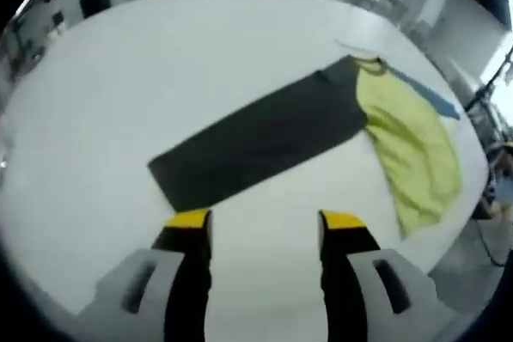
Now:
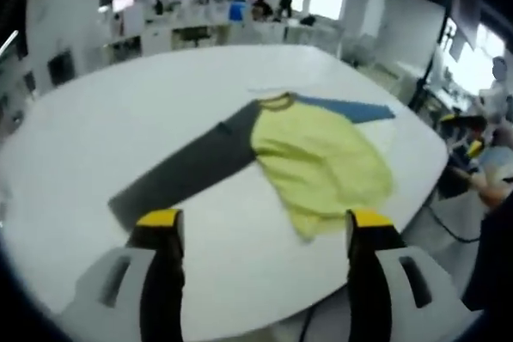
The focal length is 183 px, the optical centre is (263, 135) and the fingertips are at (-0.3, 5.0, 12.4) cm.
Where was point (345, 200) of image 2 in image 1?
[435, 196]
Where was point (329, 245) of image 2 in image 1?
[423, 244]
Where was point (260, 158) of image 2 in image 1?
[370, 129]
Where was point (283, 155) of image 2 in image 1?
[391, 130]
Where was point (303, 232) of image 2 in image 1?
[403, 225]
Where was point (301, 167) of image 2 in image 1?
[406, 149]
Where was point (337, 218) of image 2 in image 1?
[428, 215]
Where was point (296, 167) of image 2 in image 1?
[403, 148]
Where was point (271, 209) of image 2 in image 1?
[378, 192]
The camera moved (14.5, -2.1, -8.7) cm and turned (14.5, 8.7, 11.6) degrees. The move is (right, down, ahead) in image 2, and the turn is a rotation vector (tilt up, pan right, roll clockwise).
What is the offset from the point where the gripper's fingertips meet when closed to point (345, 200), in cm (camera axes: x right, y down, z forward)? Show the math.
Match in image 1: (435, 196)
Lens distortion: too large to triangulate
Depth by eye ≈ 31.7 cm
Right of the camera ≈ 16.0 cm
Down from the camera ≈ 12.9 cm
Offset = (right, down, depth) − fingertips = (16.0, 12.9, 31.7) − (-0.3, 5.0, 12.4) = (16.3, 7.9, 19.3) cm
Is that point where the fingertips would close? no
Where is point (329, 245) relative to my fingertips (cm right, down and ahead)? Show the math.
Match in image 1: (423, 244)
Lens distortion: too large to triangulate
Depth by eye ≈ 25.2 cm
Right of the camera ≈ 11.1 cm
Down from the camera ≈ 18.5 cm
Offset = (right, down, depth) − fingertips = (11.1, 18.5, 25.2) − (-0.3, 5.0, 12.4) = (11.4, 13.5, 12.8) cm
Is that point where the fingertips would close? no
